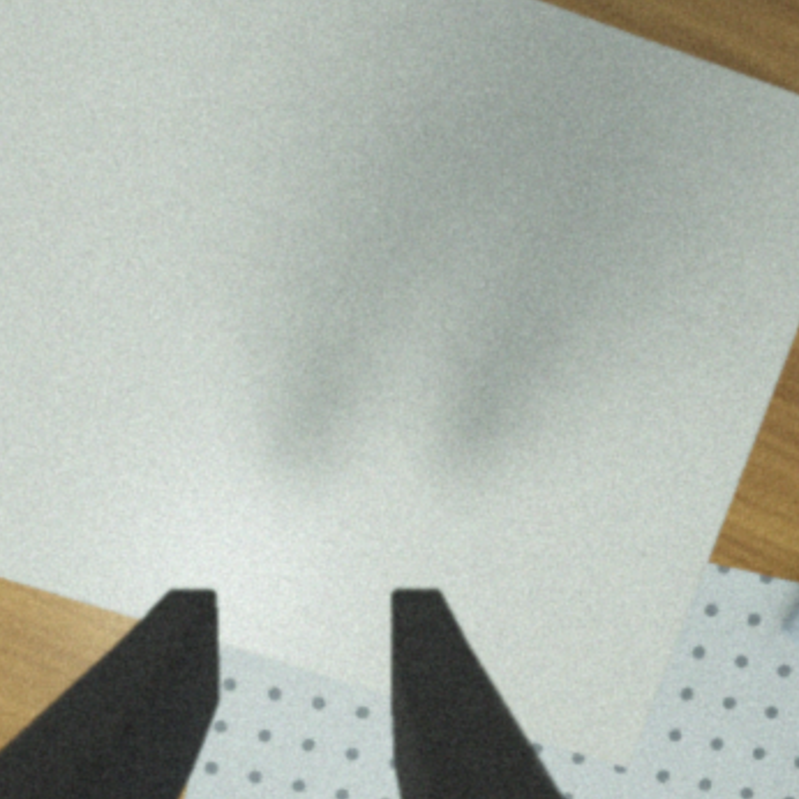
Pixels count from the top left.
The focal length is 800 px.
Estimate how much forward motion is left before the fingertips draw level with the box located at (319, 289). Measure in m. Roughly 0.061 m.
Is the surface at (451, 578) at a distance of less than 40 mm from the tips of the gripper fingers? nope
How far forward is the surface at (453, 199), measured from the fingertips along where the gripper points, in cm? Around 6.2 cm to go.
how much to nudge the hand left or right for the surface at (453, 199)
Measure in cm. 2.9 cm right.
